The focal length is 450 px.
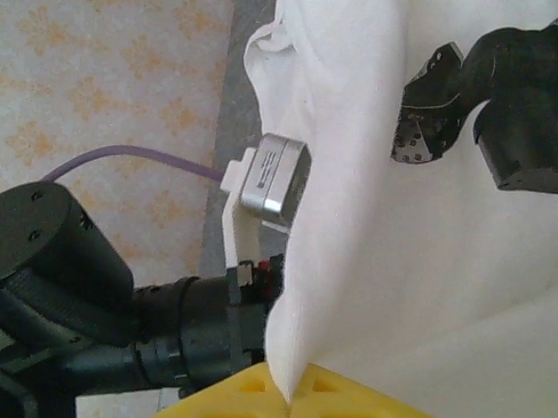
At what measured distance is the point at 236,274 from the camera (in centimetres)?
20.1

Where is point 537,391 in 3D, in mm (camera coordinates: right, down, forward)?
(99, 70, 166)

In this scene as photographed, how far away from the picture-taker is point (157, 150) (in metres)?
0.668

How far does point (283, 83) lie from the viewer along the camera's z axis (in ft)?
1.478

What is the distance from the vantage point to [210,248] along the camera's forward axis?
59.9cm

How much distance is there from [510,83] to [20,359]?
241 mm

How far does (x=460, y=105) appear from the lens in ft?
0.654

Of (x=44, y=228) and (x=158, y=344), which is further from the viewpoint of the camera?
(x=158, y=344)

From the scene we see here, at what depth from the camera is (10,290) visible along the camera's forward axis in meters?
0.167

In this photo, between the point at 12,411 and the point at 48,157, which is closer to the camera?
the point at 12,411

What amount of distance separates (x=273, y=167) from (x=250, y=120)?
306 millimetres

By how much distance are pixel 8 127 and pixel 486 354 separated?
611 millimetres

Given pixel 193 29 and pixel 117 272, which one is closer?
pixel 117 272

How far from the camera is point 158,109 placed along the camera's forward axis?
660 mm

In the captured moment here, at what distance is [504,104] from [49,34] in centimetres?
58.4

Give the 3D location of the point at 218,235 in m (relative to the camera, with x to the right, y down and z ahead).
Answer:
(-0.077, 0.035, 0.576)

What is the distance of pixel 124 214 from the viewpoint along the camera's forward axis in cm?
66.2

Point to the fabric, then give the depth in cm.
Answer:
(471,290), 17.1 cm
